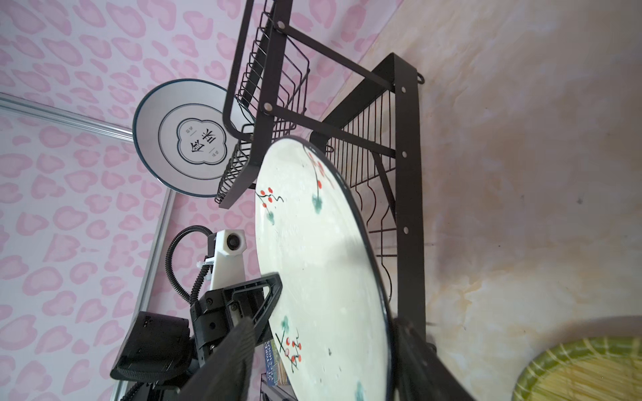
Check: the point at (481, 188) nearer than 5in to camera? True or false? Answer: False
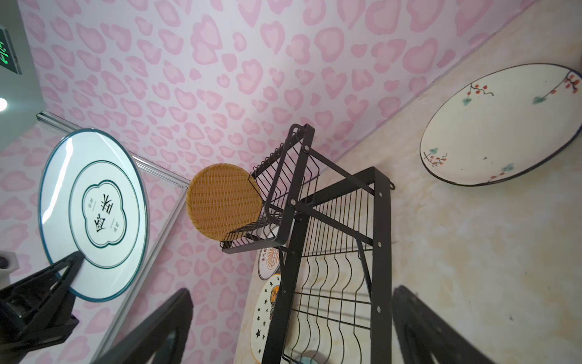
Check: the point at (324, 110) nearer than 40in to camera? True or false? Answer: True
